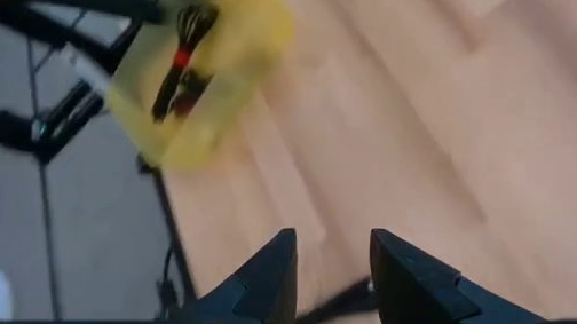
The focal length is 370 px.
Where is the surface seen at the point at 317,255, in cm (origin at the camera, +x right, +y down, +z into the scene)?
(3.1, 9.9, 38.3)

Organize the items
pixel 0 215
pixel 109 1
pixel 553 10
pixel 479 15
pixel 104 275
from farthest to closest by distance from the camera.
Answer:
1. pixel 0 215
2. pixel 104 275
3. pixel 479 15
4. pixel 553 10
5. pixel 109 1

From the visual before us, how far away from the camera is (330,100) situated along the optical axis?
418 mm

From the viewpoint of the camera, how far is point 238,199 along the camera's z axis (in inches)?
18.02

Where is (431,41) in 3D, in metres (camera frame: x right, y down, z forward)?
(0.143, -0.120, 0.369)

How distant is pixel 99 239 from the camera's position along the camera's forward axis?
6.579 feet

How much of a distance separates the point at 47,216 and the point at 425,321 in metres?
2.772

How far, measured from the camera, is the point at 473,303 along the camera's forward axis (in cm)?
6.0

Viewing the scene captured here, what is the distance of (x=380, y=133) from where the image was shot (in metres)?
0.376

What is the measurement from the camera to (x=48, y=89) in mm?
2710

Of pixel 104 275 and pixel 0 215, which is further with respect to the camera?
pixel 0 215

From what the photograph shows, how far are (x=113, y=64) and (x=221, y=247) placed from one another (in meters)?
0.360

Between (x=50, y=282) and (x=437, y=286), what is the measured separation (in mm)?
2622

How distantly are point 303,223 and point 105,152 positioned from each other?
204.1 centimetres

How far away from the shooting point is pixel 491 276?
294mm

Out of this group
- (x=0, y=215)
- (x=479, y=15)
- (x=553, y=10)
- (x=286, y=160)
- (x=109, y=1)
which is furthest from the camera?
(x=0, y=215)

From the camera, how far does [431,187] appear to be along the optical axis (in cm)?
33.7

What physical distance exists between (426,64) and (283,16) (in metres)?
0.182

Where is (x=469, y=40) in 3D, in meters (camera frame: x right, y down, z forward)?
(0.173, -0.115, 0.349)

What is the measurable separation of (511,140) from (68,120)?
0.718 m

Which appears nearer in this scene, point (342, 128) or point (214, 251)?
point (342, 128)

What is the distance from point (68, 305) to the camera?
202.9 cm

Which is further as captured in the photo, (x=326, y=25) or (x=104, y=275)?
(x=104, y=275)
